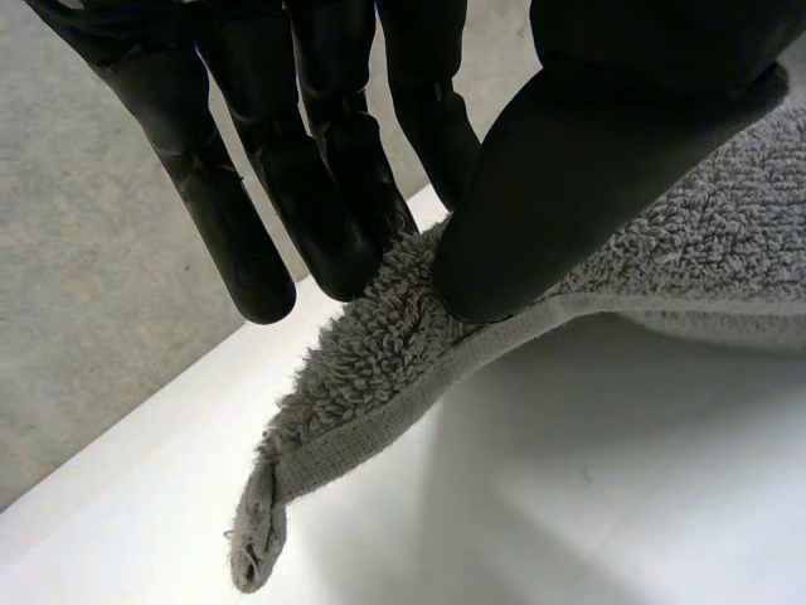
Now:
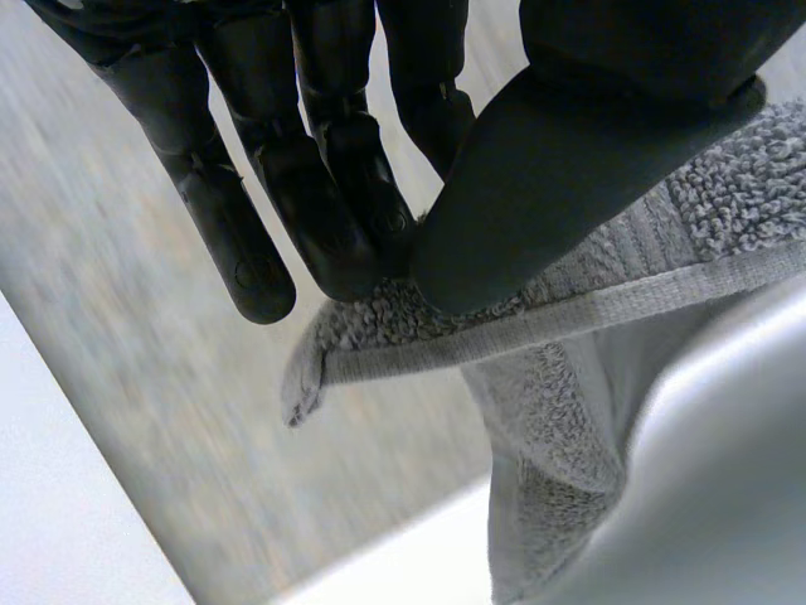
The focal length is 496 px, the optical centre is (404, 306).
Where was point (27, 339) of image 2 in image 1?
out of view
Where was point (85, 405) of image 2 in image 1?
out of view
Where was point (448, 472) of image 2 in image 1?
[191, 332]
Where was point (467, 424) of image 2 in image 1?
[202, 285]
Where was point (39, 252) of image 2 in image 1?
out of view
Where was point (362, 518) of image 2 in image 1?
[109, 390]
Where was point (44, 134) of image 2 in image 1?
out of view
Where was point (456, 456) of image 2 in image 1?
[196, 317]
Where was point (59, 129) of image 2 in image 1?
out of view
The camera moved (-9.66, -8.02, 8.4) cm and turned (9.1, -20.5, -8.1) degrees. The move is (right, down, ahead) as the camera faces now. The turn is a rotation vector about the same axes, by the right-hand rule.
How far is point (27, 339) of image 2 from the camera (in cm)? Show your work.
Match in image 1: out of view, so can't triangulate
Depth: about 50.2 cm
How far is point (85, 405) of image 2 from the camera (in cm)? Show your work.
Match in image 1: out of view, so can't triangulate
Depth: about 52.0 cm
